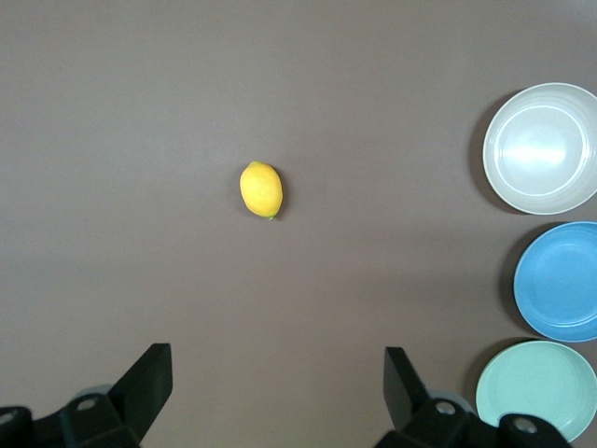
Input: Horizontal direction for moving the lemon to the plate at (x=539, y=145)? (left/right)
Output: right
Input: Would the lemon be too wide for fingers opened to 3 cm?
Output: Yes
